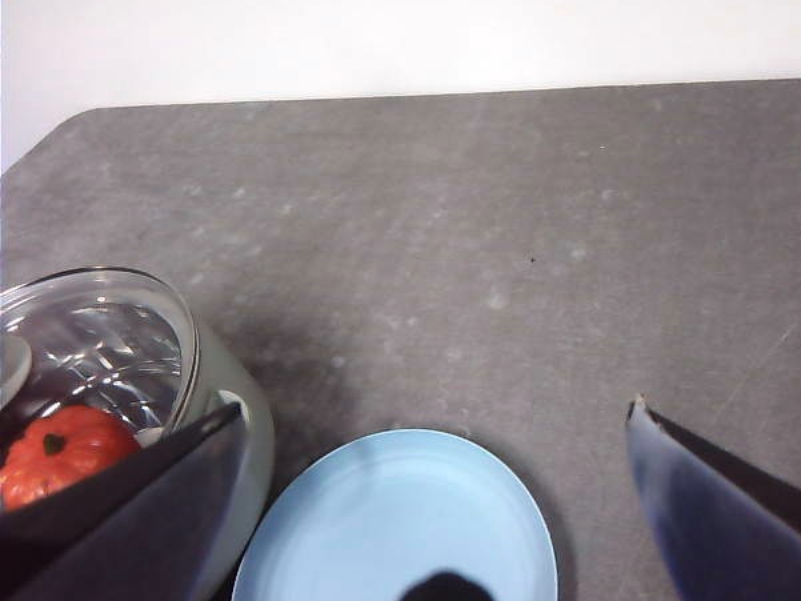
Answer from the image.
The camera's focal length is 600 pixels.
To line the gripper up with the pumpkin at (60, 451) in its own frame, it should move 22.9 cm left and 14.5 cm down.
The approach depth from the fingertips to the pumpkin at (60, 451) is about 19.5 cm.
